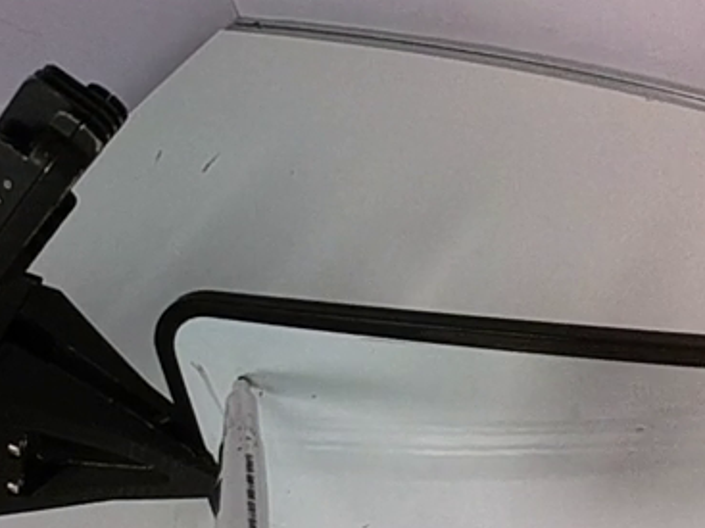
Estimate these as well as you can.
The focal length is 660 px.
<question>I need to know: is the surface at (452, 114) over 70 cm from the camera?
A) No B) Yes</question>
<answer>A)</answer>
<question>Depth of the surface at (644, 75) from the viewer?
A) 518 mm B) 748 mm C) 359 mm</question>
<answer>A)</answer>
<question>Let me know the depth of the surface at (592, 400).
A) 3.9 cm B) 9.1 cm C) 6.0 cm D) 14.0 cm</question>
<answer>D)</answer>
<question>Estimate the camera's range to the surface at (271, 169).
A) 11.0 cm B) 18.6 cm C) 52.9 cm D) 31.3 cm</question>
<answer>C)</answer>
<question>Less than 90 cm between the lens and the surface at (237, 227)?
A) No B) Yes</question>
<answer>B)</answer>
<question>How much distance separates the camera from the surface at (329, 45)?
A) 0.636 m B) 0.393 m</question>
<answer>A)</answer>
